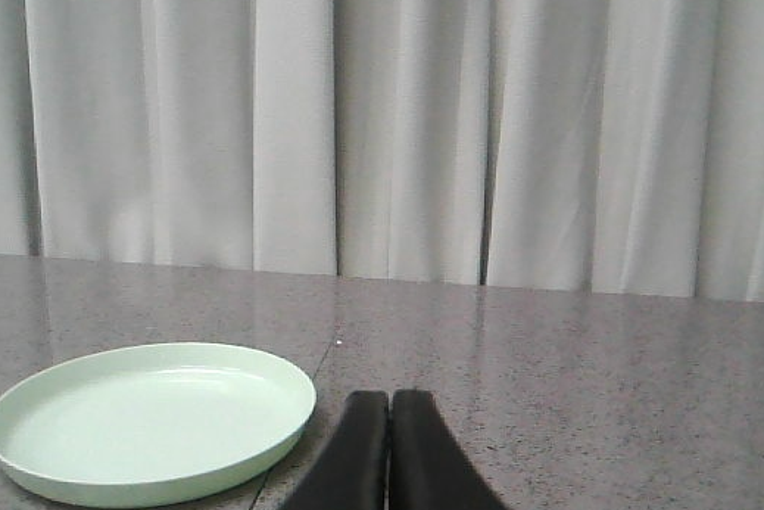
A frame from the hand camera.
> So is the mint-green plate left of the fingers, or right of them?
left
> camera to the mint-green plate distance pls
452 millimetres
